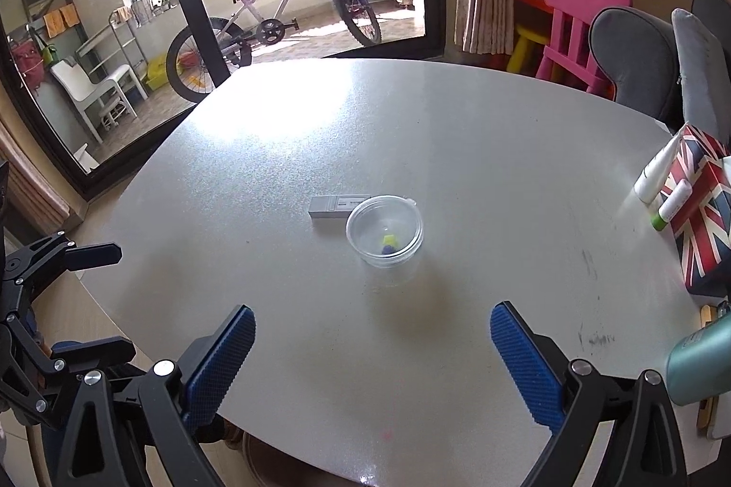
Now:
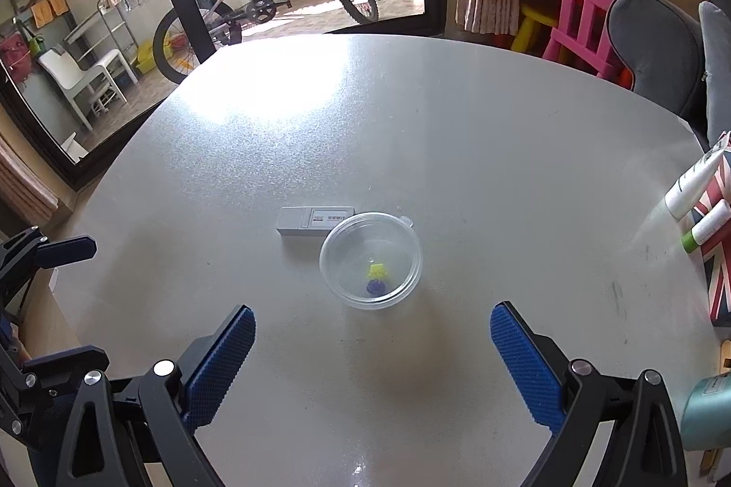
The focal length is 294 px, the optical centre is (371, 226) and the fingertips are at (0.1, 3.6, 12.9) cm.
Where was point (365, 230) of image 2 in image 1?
[379, 209]
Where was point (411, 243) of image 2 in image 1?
[415, 216]
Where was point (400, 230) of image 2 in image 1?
[407, 207]
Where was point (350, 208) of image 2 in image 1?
[367, 195]
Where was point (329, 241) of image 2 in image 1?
[352, 215]
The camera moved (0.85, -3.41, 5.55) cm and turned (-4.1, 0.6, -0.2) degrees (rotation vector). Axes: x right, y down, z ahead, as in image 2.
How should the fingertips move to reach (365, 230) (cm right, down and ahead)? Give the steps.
Match in image 1: (379, 209)
Lens distortion: small
With the camera's turn undone = (379, 209) rotated by (4.1, -0.6, 0.2) degrees = (376, 188)
Shift in y = 188 − 230 = -42 px
Pixels from centre = 188 − 226 = -38 px
Depth = (focal length × move down − pixels from centre × move ahead) ÷ shift = (294 × (-3.41) − (-38) × 5.55) ÷ (-42) = (-1002.54 − (-210.9)) ÷ (-42) = -791.64 ÷ (-42) = 18.8 cm
Right of the camera = (x − centre x) × depth ÷ focal length = (365 − 371) × 18.8 ÷ 294 = -0.4 cm
Down from the camera = (y − centre y) × depth ÷ focal length = (230 − 226) × 18.8 ÷ 294 = 0.3 cm
Offset = (right, down, depth) − fingertips = (-0.4, 0.3, 18.8) − (0.1, 3.6, 12.9) = (-0.5, -3.3, 5.9) cm
Would the fingertips close on that exact spot? no
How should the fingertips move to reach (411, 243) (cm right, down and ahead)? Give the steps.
Match in image 1: (415, 216)
Lens distortion: small
With the camera's turn undone = (415, 216) rotated by (4.1, -0.6, 0.2) degrees = (412, 195)
Shift in y = 195 − 243 = -48 px
Pixels from centre = 195 − 226 = -31 px
Depth = (focal length × move down − pixels from centre × move ahead) ÷ shift = (294 × (-3.41) − (-31) × 5.55) ÷ (-48) = (-1002.54 − (-172.05)) ÷ (-48) = -830.49 ÷ (-48) = 17.3 cm
Right of the camera = (x − centre x) × depth ÷ focal length = (411 − 371) × 17.3 ÷ 294 = 2.4 cm
Down from the camera = (y − centre y) × depth ÷ focal length = (243 − 226) × 17.3 ÷ 294 = 1.0 cm
Offset = (right, down, depth) − fingertips = (2.4, 1.0, 17.3) − (0.1, 3.6, 12.9) = (2.3, -2.6, 4.4) cm
Would the fingertips close on that exact spot? no
